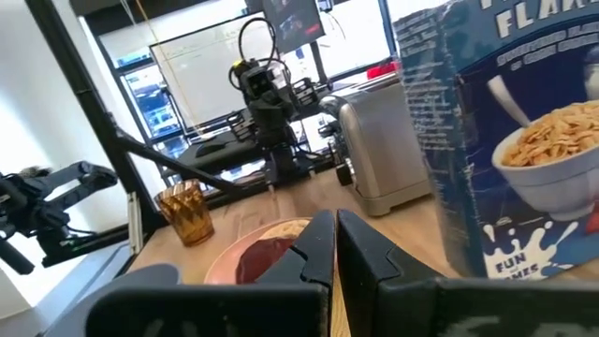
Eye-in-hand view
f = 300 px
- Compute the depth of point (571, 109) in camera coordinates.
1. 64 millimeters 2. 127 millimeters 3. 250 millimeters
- 3.
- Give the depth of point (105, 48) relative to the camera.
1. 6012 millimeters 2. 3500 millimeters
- 2.
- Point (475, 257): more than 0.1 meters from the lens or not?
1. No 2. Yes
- 2.
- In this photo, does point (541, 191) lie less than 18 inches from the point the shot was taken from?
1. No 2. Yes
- 2.
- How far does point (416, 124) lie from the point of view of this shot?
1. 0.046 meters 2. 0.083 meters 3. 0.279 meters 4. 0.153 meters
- 3.
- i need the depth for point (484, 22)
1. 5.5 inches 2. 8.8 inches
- 2.
